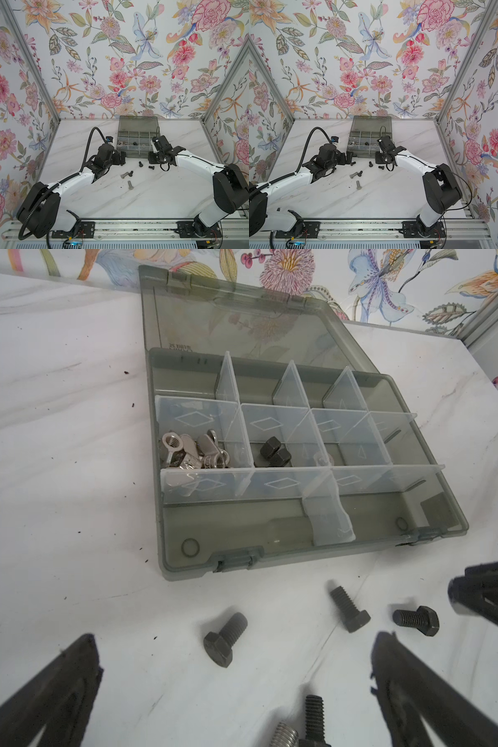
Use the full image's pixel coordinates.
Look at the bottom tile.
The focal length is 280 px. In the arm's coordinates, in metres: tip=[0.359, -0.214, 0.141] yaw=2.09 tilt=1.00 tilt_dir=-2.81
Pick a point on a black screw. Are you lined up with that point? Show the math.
Black screw: at (224, 639)
Where the gripper would land, going straight down: (184, 655)
Error right in the image ≈ 0.026 m
Error up in the image ≈ 0.008 m
Image right, in the arm's axes = (cos(yaw), sin(yaw)) = (cos(2.09), sin(2.09)) = (-0.496, 0.868)
Image up, in the arm's axes = (-sin(yaw), cos(yaw)) = (-0.868, -0.496)
Move = error right * image right + error up * image up = 0.026 * (-0.496, 0.868) + 0.008 * (-0.868, -0.496) = (-0.020, 0.019) m
New position = tip + move = (0.359, -0.214) + (-0.020, 0.019) = (0.339, -0.195) m
Distance to move = sqrt((-0.020)^2 + 0.019^2) = 0.028 m
Lined up (within 0.02 m)? 0.028 >= 0.02, so no
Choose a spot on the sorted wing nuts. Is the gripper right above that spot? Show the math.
Sorted wing nuts: at (192, 452)
Where the gripper would land, going straight down: (184, 655)
Error right in the image ≈ -0.007 m, ignoring height (the point only appears right of the landing spot because of the viewpoint)
Error up in the image ≈ 0.148 m
Image right, in the arm's axes = (cos(yaw), sin(yaw)) = (cos(2.09), sin(2.09)) = (-0.496, 0.868)
Image up, in the arm's axes = (-sin(yaw), cos(yaw)) = (-0.868, -0.496)
Move = error right * image right + error up * image up = -0.007 * (-0.496, 0.868) + 0.148 * (-0.868, -0.496) = (-0.125, -0.079) m
New position = tip + move = (0.359, -0.214) + (-0.125, -0.079) = (0.234, -0.293) m
Distance to move = sqrt((-0.125)^2 + (-0.079)^2) = 0.148 m
Lined up (within 0.02 m)? 0.148 >= 0.02, so no
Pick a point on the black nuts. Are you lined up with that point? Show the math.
Black nuts: at (273, 453)
Where the gripper would land, going straight down: (184, 655)
Error right in the image ≈ 0.077 m
Error up in the image ≈ 0.171 m
Image right, in the arm's axes = (cos(yaw), sin(yaw)) = (cos(2.09), sin(2.09)) = (-0.496, 0.868)
Image up, in the arm's axes = (-sin(yaw), cos(yaw)) = (-0.868, -0.496)
Move = error right * image right + error up * image up = 0.077 * (-0.496, 0.868) + 0.171 * (-0.868, -0.496) = (-0.187, -0.018) m
New position = tip + move = (0.359, -0.214) + (-0.187, -0.018) = (0.172, -0.232) m
Distance to move = sqrt((-0.187)^2 + (-0.018)^2) = 0.188 m
Lined up (within 0.02 m)? 0.188 >= 0.02, so no
